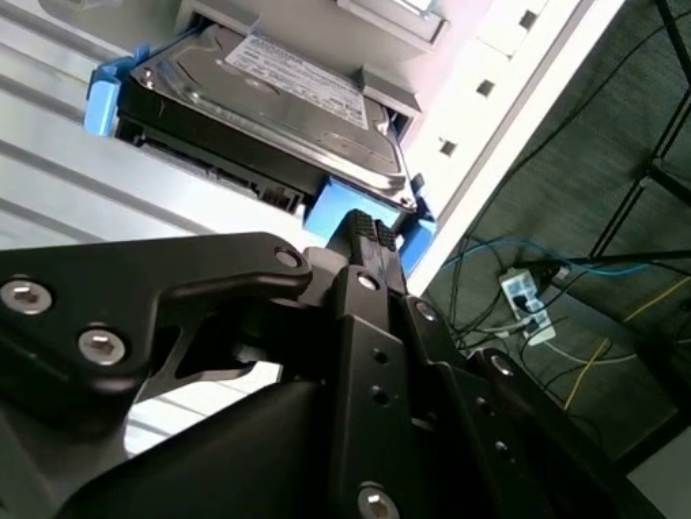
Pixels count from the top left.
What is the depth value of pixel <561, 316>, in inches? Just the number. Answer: 55.3
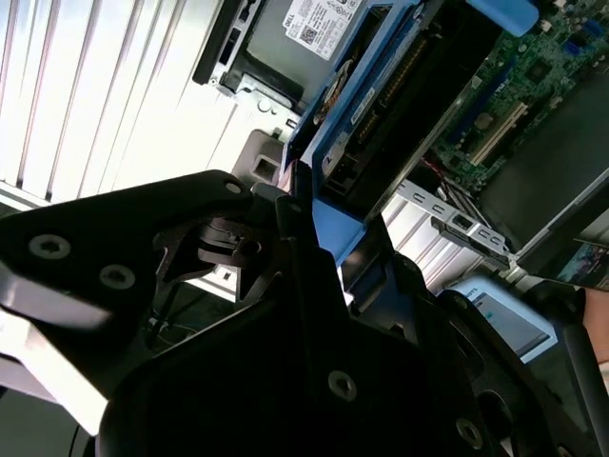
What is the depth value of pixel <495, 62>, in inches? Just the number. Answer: 16.3
